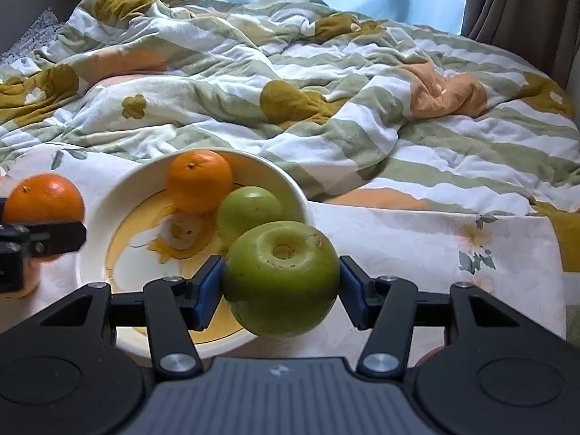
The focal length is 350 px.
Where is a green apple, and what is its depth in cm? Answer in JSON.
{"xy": [282, 271], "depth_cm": 11.3}
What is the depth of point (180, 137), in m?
0.69
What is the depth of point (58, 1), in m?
1.18
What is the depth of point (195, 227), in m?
0.29
